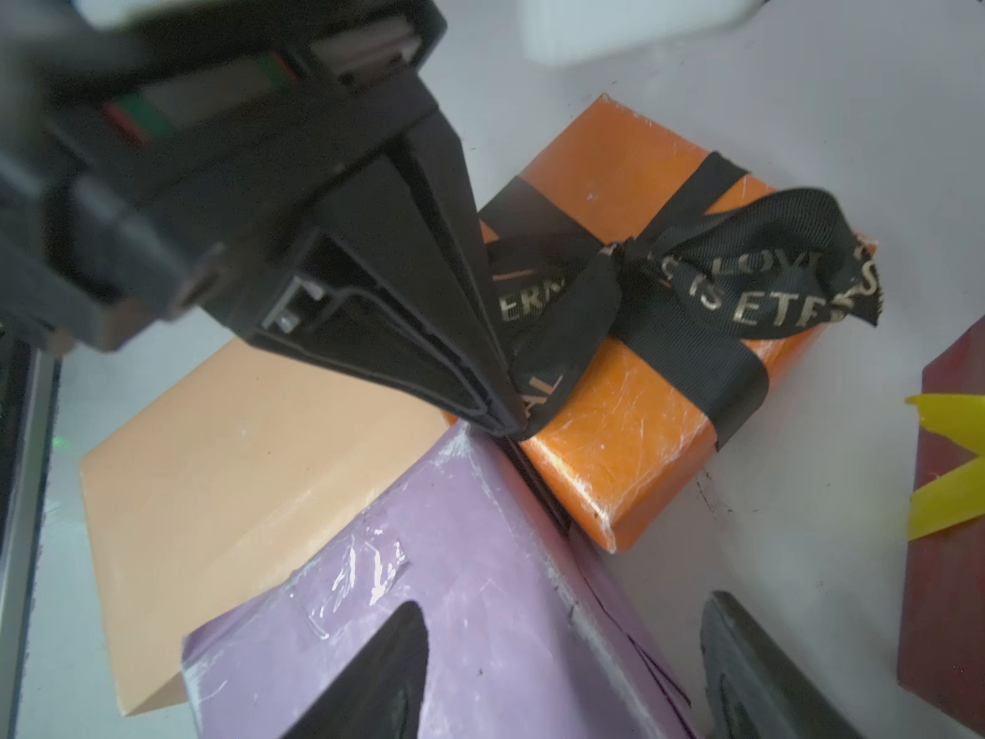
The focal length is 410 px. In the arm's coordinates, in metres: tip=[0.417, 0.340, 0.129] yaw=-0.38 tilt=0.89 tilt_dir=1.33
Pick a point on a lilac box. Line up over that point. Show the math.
Lilac box: pixel (492, 607)
Spot straight below the gripper: (549, 604)
Gap right in the image ≈ -0.019 m
Gap up in the image ≈ -0.001 m
Image right, in the arm's axes = (cos(yaw), sin(yaw)) = (cos(-0.38), sin(-0.38)) = (0.929, -0.371)
Image up, in the arm's axes = (-sin(yaw), cos(yaw)) = (0.371, 0.929)
Move = gap right * image right + gap up * image up = -0.019 * (0.929, -0.371) + (-0.001) * (0.371, 0.929) = (-0.018, 0.006) m
Goal = tip + move = (0.417, 0.340) + (-0.018, 0.006) = (0.399, 0.346) m
Length of the move = sqrt((-0.018)^2 + 0.006^2) = 0.019 m
Lined up before moving (within 0.02 m)? 0.019 < 0.02, so yes
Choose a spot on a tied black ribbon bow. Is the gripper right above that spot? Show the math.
Tied black ribbon bow: pixel (715, 280)
Spot straight below the gripper: (549, 604)
Gap right in the image ≈ 0.063 m
Gap up in the image ≈ 0.096 m
Image right, in the arm's axes = (cos(yaw), sin(yaw)) = (cos(-0.38), sin(-0.38)) = (0.929, -0.371)
Image up, in the arm's axes = (-sin(yaw), cos(yaw)) = (0.371, 0.929)
Move = gap right * image right + gap up * image up = 0.063 * (0.929, -0.371) + 0.096 * (0.371, 0.929) = (0.094, 0.066) m
Goal = tip + move = (0.417, 0.340) + (0.094, 0.066) = (0.511, 0.406) m
Length of the move = sqrt(0.094^2 + 0.066^2) = 0.115 m
Lined up (within 0.02 m)? 0.115 >= 0.02, so no
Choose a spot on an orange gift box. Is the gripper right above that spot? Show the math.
Orange gift box: pixel (619, 447)
Spot straight below the gripper: (549, 604)
Gap right in the image ≈ 0.026 m
Gap up in the image ≈ 0.046 m
Image right, in the arm's axes = (cos(yaw), sin(yaw)) = (cos(-0.38), sin(-0.38)) = (0.929, -0.371)
Image up, in the arm's axes = (-sin(yaw), cos(yaw)) = (0.371, 0.929)
Move = gap right * image right + gap up * image up = 0.026 * (0.929, -0.371) + 0.046 * (0.371, 0.929) = (0.041, 0.033) m
Goal = tip + move = (0.417, 0.340) + (0.041, 0.033) = (0.458, 0.373) m
Length of the move = sqrt(0.041^2 + 0.033^2) = 0.053 m
Lined up (within 0.02 m)? 0.053 >= 0.02, so no
